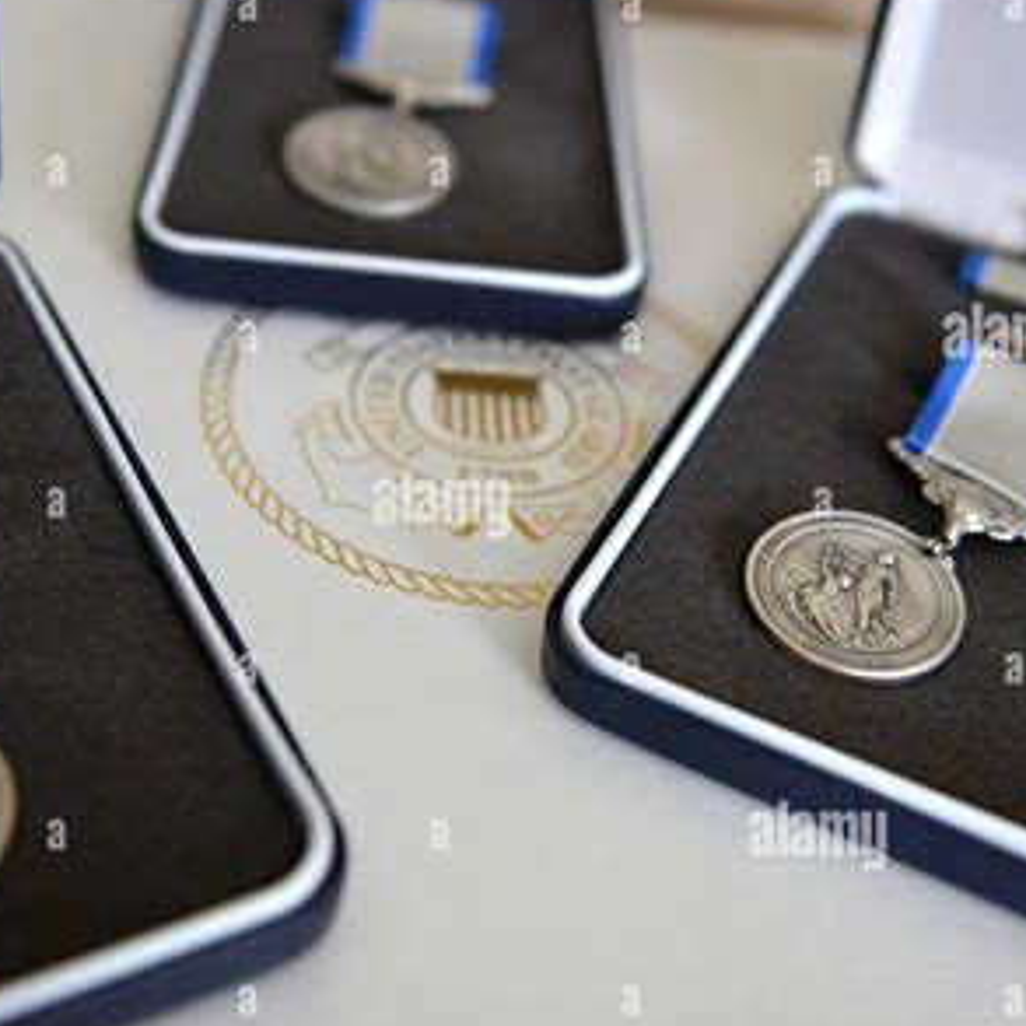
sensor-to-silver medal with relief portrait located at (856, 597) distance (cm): 35.0
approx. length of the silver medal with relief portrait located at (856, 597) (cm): 3.4
